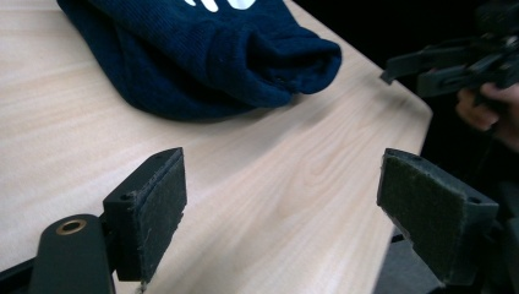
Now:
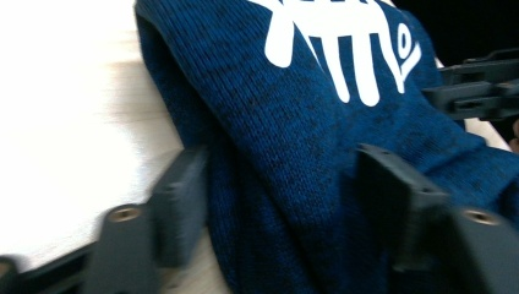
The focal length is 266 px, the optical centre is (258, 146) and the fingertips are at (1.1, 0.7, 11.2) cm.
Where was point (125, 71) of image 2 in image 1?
[41, 14]
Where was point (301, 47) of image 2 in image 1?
out of view
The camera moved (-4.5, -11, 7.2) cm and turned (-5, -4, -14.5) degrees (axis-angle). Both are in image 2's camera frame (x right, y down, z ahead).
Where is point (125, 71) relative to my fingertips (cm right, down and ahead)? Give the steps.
Same point in image 1: (41, 14)
Lens distortion: small
Corrected for the turn = (41, 14) rotated by (5, 4, 14.5) degrees = (101, -58)
Disparity in y = -58 - 71 = -129 px
Pixels from centre = -58 - 146 = -204 px
Depth = (focal length · move down - pixels from centre · move ahead) / disparity = (266 · (-11) - (-204) · 7.2) / (-129) = (-2926 - (-1468.8)) / (-129) = -1457.2 / (-129) = 11.3 cm
Right of the camera = (x - centre x) · depth / focal length = (125 - 258) · 11.3 / 266 = -5.7 cm
Down from the camera = (y - centre y) · depth / focal length = (71 - 146) · 11.3 / 266 = -3.2 cm
Offset = (right, down, depth) - fingertips = (-5.7, -3.2, 11.3) - (1.1, 0.7, 11.2) = (-6.8, -3.9, 0.1) cm
Between the fingers? no
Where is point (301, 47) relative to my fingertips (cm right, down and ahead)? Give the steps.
Same point in image 1: out of view, so can't triangulate
Estimated depth ≈ 8.0 cm
Right of the camera = (x - centre x) · depth / focal length = (301 - 258) · 8.0 / 266 = 1.3 cm
Down from the camera = (y - centre y) · depth / focal length = (47 - 146) · 8.0 / 266 = -3.0 cm
Offset = (right, down, depth) - fingertips = (1.3, -3.0, 8.0) - (1.1, 0.7, 11.2) = (0.2, -3.7, -3.2) cm
Between the fingers? no
